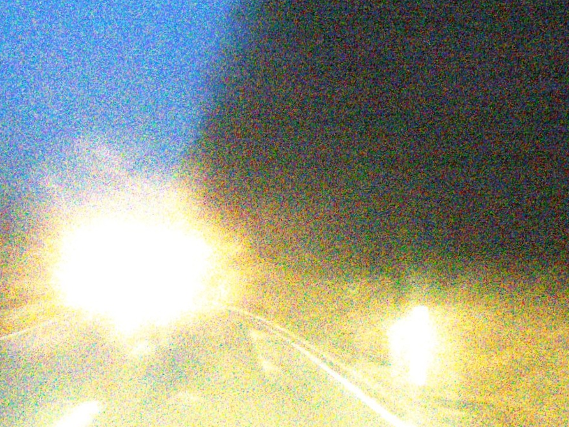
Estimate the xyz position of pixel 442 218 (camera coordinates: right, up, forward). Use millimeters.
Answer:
(4176, -143, 27511)

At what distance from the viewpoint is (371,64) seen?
101 feet

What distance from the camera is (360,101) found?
3431 centimetres

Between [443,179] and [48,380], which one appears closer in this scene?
[48,380]

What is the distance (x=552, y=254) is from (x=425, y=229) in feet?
28.6

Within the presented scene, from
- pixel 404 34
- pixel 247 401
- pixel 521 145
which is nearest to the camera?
pixel 247 401

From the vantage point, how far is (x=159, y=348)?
19.9 m

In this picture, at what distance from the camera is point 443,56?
26955 millimetres

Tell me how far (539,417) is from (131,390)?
5289 millimetres

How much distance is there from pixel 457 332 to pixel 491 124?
580 cm

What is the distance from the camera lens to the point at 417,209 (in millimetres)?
30044

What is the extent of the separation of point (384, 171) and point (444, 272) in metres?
8.93

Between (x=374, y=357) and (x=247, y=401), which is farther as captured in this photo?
(x=374, y=357)

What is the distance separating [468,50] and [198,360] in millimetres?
10488

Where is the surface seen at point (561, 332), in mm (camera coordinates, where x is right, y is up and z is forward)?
(3954, -1619, 14838)

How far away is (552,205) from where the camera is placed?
19.0 meters

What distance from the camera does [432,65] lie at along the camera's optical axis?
24.8 metres

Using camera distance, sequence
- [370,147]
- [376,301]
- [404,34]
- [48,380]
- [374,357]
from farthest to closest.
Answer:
[370,147]
[376,301]
[404,34]
[374,357]
[48,380]

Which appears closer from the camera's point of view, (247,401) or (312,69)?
(247,401)

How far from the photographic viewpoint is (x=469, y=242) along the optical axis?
2346 cm

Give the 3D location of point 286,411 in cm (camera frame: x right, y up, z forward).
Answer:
(2, -214, 1162)

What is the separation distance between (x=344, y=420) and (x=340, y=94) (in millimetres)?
24201

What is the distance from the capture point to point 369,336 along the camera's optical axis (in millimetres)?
24229
